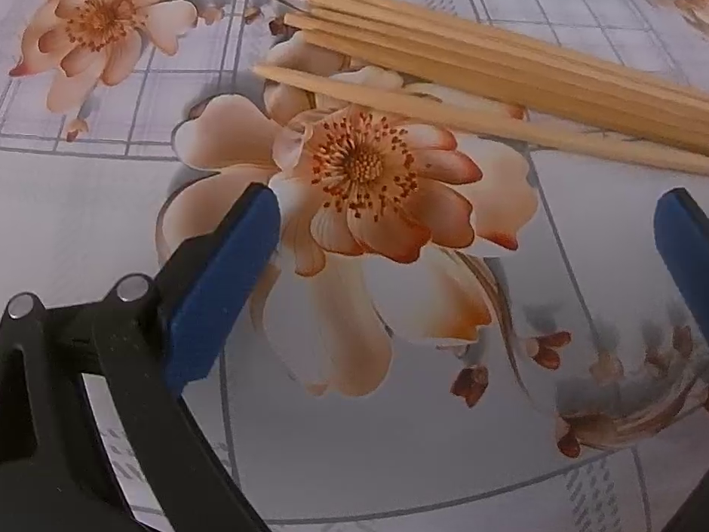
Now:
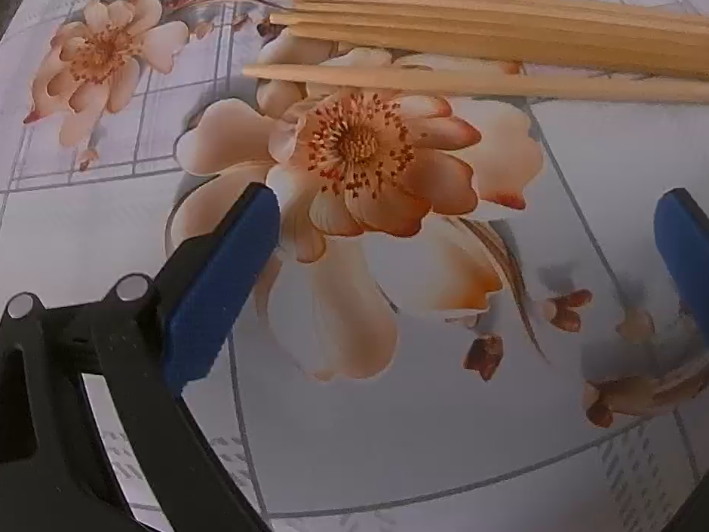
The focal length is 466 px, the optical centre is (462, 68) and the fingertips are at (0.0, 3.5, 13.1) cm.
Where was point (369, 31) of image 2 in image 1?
[382, 51]
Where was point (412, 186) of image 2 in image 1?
[413, 214]
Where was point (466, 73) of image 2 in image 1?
[473, 110]
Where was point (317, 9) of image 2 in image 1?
[333, 19]
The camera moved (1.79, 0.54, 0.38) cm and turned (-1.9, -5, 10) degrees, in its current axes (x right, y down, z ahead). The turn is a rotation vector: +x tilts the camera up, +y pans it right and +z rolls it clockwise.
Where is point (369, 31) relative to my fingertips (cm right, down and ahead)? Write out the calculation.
Same point in image 1: (382, 51)
Lens distortion: small
With the camera's turn undone = (382, 51) rotated by (1.9, 5, -10) degrees = (420, 46)
Parallax in x = 420 − 369 = 51 px
Pixels from centre = 420 − 462 = -42 px
Depth = (focal length × move right − pixels from centre × move ahead) / parallax = (466 × 1.79 − (-42) × 0.38) / 51 = (834.14 − (-15.96)) / 51 = 850.1 / 51 = 16.7 cm
Right of the camera = (x − centre x) × depth / focal length = (369 − 462) × 16.7 / 466 = -3.3 cm
Down from the camera = (y − centre y) × depth / focal length = (31 − 68) × 16.7 / 466 = -1.3 cm
Offset = (right, down, depth) − fingertips = (-3.3, -1.3, 16.7) − (0.0, 3.5, 13.1) = (-3.3, -4.8, 3.6) cm
Between the fingers? no
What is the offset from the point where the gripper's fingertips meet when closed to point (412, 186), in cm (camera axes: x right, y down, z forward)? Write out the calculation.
Same point in image 1: (413, 214)
Lens distortion: small
With the camera's turn undone = (413, 214) rotated by (1.9, 5, -10) degrees = (478, 200)
Parallax in x = 478 − 412 = 66 px
Pixels from centre = 478 − 462 = 16 px
Depth = (focal length × move right − pixels from centre × move ahead) / parallax = (466 × 1.79 − 16 × 0.38) / 66 = (834.14 − 6.08) / 66 = 828.06 / 66 = 12.5 cm
Right of the camera = (x − centre x) × depth / focal length = (412 − 462) × 12.5 / 466 = -1.3 cm
Down from the camera = (y − centre y) × depth / focal length = (186 − 68) × 12.5 / 466 = 3.2 cm
Offset = (right, down, depth) − fingertips = (-1.3, 3.2, 12.5) − (0.0, 3.5, 13.1) = (-1.3, -0.3, -0.6) cm
Between the fingers? yes
